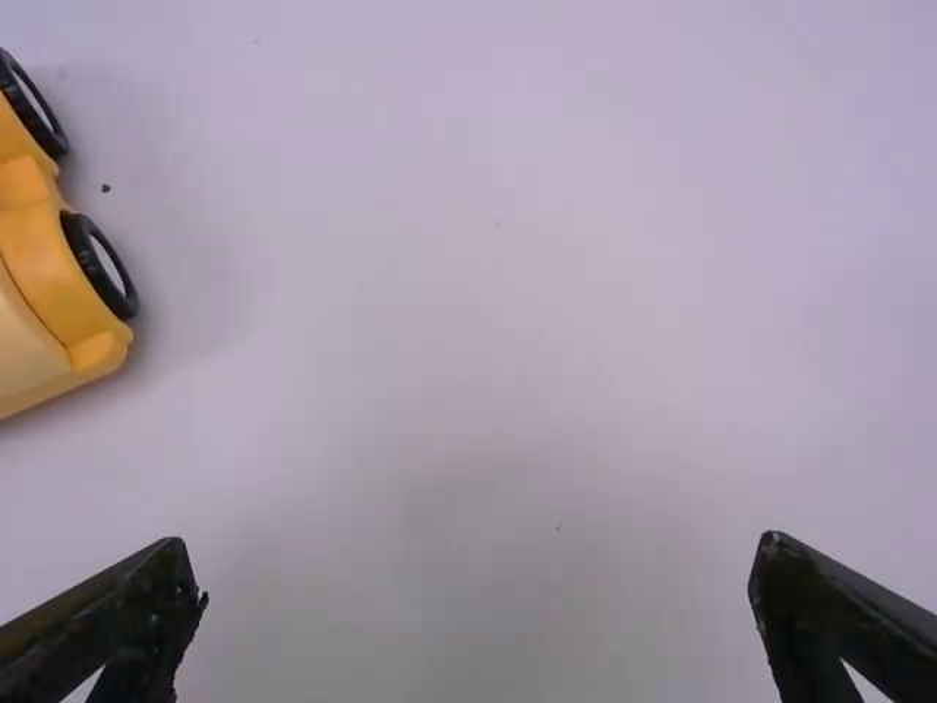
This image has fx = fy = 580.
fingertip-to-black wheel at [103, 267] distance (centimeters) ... 10.5
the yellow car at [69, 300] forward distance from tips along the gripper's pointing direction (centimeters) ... 4.3
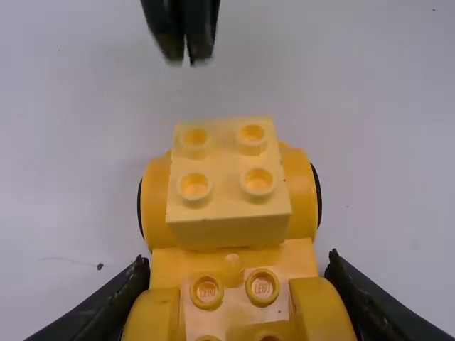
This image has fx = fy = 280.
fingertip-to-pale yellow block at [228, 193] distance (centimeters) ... 3.6
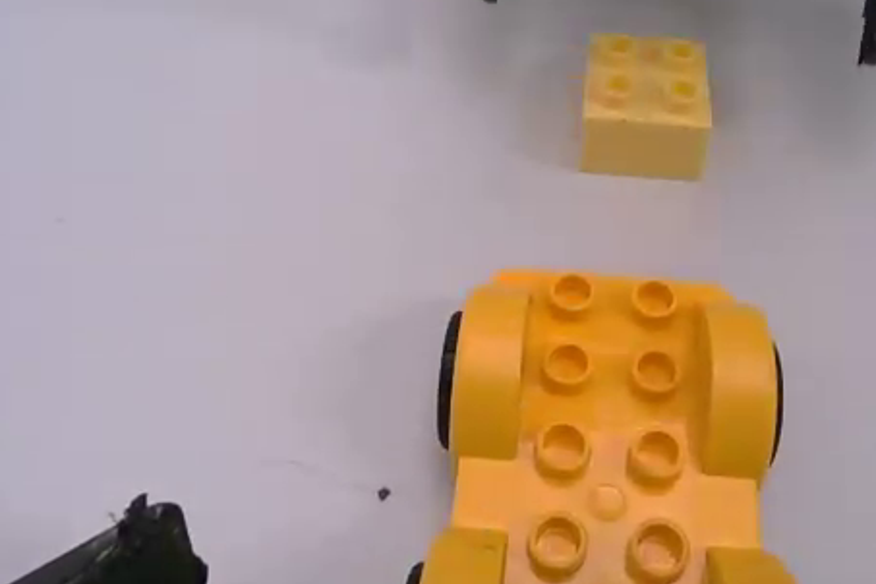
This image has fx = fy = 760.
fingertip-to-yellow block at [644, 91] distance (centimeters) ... 13.0
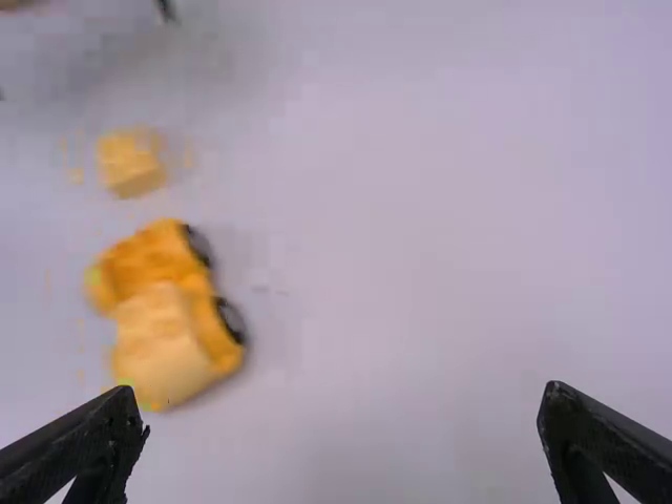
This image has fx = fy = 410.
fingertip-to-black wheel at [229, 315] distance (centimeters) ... 12.6
